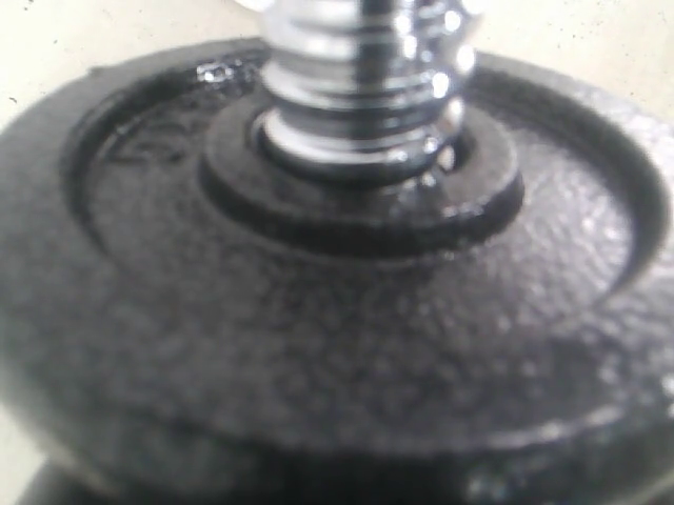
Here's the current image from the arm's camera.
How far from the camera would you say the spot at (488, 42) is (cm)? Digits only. 26.6
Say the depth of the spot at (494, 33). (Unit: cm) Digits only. 26.5
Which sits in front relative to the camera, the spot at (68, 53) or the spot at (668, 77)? spot at (668, 77)
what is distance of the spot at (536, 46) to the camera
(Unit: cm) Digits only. 26.0
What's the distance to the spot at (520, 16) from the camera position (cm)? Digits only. 26.5
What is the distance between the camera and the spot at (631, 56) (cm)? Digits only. 25.4
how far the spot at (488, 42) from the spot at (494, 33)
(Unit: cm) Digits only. 0.5
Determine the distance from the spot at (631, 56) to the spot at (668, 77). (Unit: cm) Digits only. 2.0
